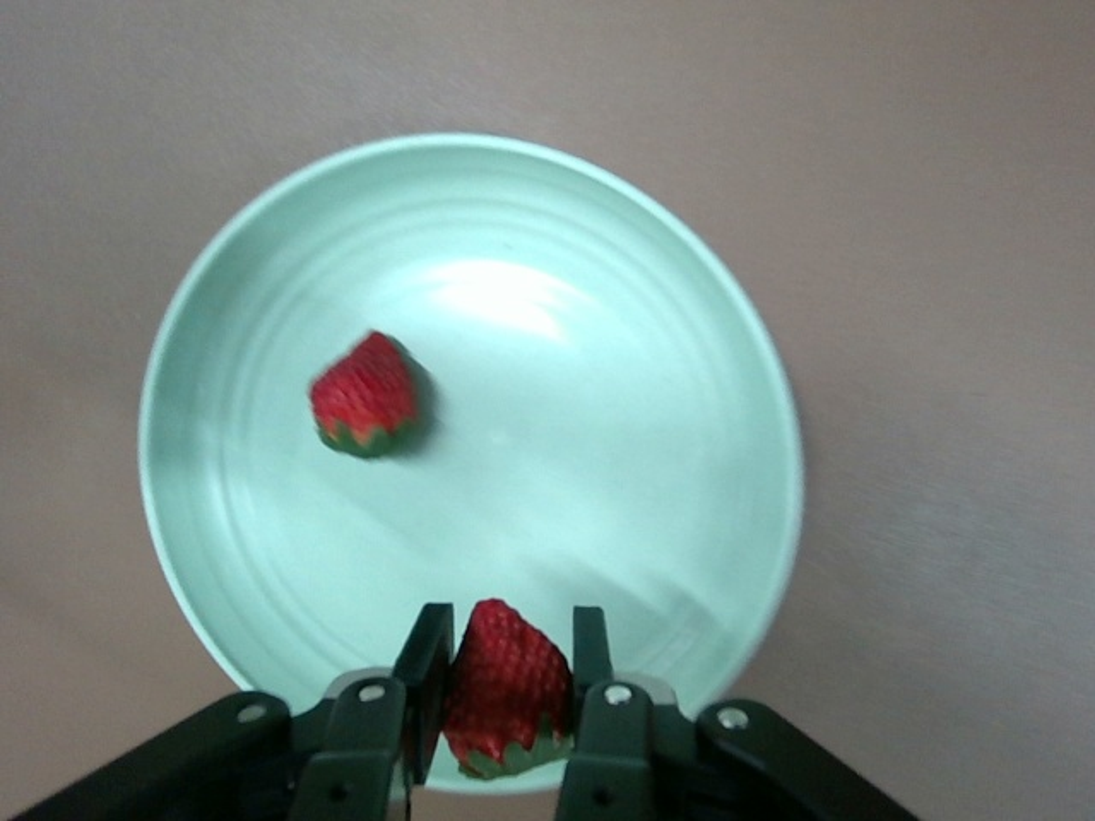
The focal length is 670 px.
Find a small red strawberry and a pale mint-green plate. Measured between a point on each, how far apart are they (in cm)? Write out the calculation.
Small red strawberry: pixel (363, 401), depth ≈ 19.0 cm
Pale mint-green plate: pixel (606, 460), depth ≈ 21.1 cm
Offset in the image plane ≈ 7.4 cm
Depth offset = 21.1 - 19.0 = 2.1 cm
Straight-line distance = √(offset in the image plane² + depth offset²) = √(7.4² + 2.1²) = 7.7 cm
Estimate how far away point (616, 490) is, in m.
0.212
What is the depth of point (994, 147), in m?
0.189
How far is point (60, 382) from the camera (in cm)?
23.7
